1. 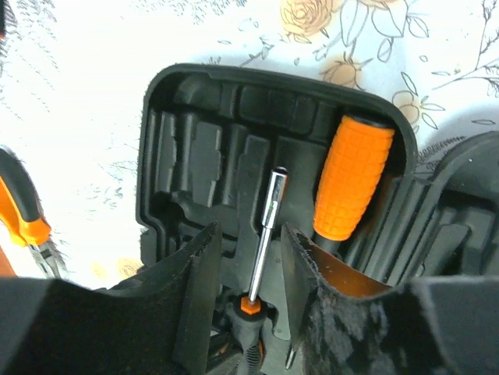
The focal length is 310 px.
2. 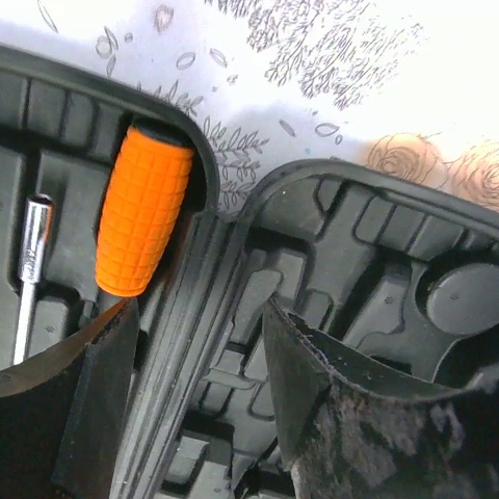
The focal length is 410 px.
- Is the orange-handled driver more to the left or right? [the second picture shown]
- Left.
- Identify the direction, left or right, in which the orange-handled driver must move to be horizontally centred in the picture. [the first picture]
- Left.
